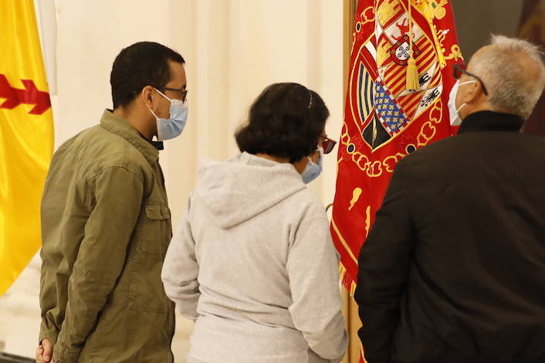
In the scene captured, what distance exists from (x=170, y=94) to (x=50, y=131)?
1299 millimetres

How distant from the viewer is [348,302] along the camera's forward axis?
16.0 feet

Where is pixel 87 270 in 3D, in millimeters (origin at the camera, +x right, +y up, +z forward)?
(-483, -233, 3416)

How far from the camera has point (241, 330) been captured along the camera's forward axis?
296cm

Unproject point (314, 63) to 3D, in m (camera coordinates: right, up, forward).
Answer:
(0.16, 0.46, 5.08)

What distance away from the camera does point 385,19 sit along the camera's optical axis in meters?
3.93

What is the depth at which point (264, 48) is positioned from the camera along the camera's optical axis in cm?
522

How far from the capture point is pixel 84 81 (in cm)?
535

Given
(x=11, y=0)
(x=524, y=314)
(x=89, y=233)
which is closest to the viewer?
(x=524, y=314)

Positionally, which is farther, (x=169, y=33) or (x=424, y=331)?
(x=169, y=33)

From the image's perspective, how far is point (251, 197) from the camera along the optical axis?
115 inches

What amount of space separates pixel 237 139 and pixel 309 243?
1.07 feet

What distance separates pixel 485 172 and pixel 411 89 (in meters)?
1.20

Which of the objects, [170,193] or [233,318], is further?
[170,193]

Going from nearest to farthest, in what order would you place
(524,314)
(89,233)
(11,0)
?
(524,314), (89,233), (11,0)

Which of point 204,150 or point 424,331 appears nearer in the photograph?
point 424,331

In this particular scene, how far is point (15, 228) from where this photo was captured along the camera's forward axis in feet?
15.7

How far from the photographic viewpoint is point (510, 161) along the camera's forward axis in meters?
2.76

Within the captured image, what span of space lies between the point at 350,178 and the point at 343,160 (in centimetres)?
6

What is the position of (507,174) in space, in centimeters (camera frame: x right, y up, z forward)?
(49, 2, 274)

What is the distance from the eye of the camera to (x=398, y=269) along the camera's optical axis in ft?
9.07

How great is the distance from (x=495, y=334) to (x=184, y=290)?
82 cm

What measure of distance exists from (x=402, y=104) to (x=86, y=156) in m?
0.99
